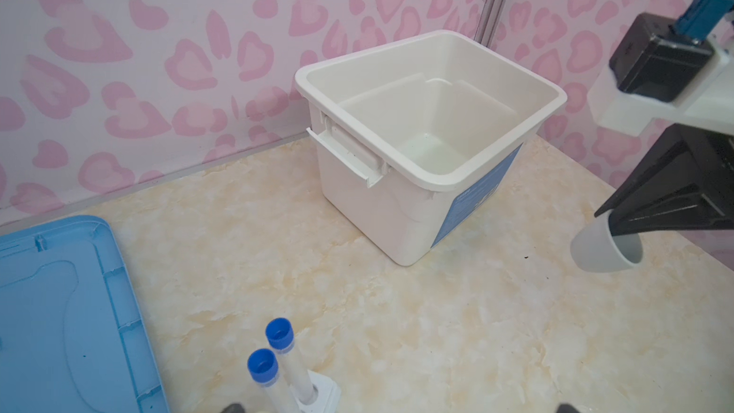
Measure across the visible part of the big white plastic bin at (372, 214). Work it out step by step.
Real size: about 34.2 cm
Edge pixels: (329, 201), (479, 43)
Size in the image = sqrt((479 - 329)^2 + (201 - 43)^2) = 218 px
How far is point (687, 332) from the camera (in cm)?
45.8
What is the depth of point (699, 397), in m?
0.40
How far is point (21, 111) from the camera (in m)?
0.35
